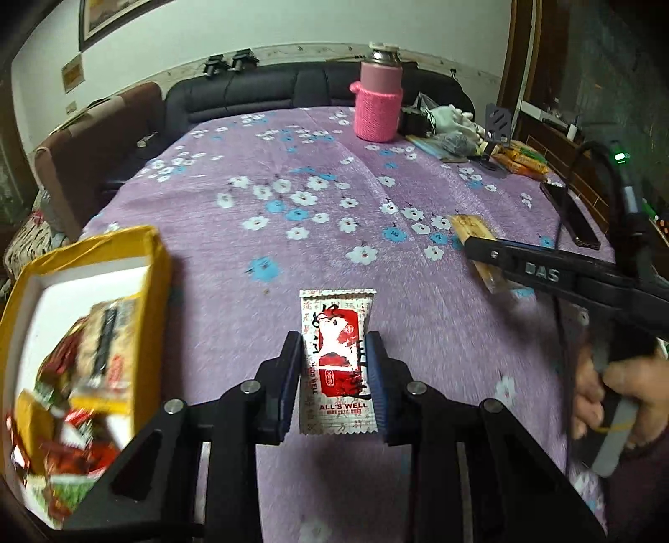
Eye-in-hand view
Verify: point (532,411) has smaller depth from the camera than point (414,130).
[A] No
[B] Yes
[B] Yes
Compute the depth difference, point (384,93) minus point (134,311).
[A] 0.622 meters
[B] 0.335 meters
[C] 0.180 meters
[C] 0.180 meters
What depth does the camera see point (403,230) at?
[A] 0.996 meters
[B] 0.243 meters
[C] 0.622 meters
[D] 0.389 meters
[B] 0.243 meters
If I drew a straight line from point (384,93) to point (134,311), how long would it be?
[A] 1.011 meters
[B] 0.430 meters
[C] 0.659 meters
[B] 0.430 meters
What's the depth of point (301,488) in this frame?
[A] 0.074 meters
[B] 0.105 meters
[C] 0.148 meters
[B] 0.105 meters
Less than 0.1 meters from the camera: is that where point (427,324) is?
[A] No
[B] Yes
[A] No
